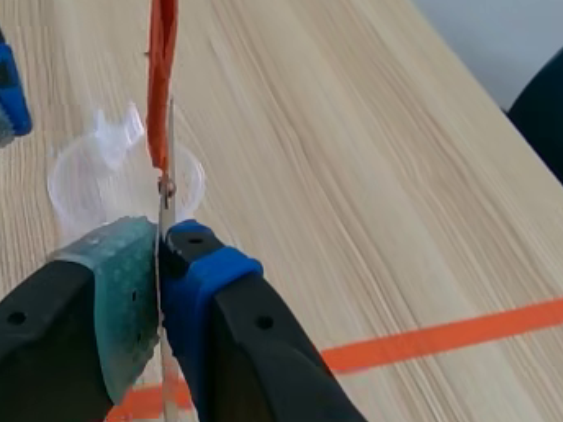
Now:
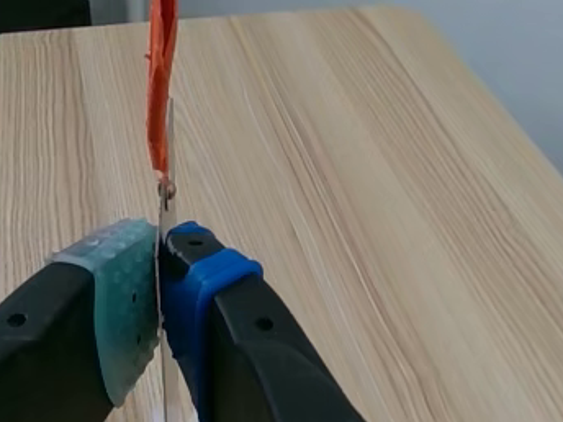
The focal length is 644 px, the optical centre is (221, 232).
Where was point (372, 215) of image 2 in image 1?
[276, 42]
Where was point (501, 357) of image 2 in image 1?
[365, 134]
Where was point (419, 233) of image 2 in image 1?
[312, 56]
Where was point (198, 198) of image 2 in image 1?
[137, 25]
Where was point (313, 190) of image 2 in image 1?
[230, 24]
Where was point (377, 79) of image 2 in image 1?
out of view
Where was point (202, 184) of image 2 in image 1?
[140, 16]
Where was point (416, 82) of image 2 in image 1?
out of view
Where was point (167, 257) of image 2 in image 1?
on the gripper
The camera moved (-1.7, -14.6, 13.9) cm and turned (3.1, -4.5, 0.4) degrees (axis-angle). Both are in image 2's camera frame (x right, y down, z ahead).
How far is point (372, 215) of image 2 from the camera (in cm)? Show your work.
In image 1: (276, 42)
Lens distortion: small
With the camera's turn undone = (276, 42) rotated by (-3.1, 4.5, -0.4) degrees = (325, 77)
Disparity in y = 77 − 215 = -138 px
Pixels from centre = 77 − 232 = -155 px
Depth = (focal length × move down − pixels from centre × move ahead) ÷ disparity = (644 × (-14.6) − (-155) × 13.9) ÷ (-138) = (-9402.4 − (-2154.5)) ÷ (-138) = -7247.9 ÷ (-138) = 52.5 cm
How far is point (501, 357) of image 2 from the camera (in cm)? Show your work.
In image 1: (365, 134)
Lens distortion: small
With the camera's turn undone = (365, 134) rotated by (-3.1, 4.5, -0.4) degrees = (417, 167)
Disparity in y = 167 − 357 = -190 px
Pixels from centre = 167 − 232 = -65 px
Depth = (focal length × move down − pixels from centre × move ahead) ÷ disparity = (644 × (-14.6) − (-65) × 13.9) ÷ (-190) = (-9402.4 − (-903.5)) ÷ (-190) = -8498.9 ÷ (-190) = 44.7 cm
